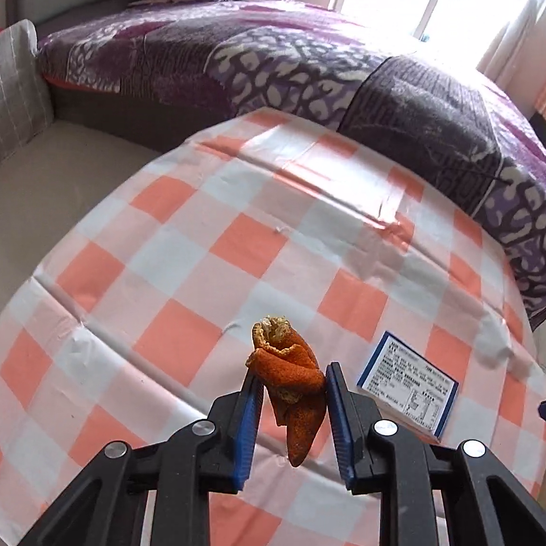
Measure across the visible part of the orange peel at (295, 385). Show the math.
Physical size ≈ 2.3 cm
Endpoints: (269, 397), (323, 373)
Size in pixels = √((323 - 269)² + (397 - 373)²) = 59 px
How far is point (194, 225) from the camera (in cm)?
26.8
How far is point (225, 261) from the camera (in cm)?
25.9
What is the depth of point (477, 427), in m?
0.235
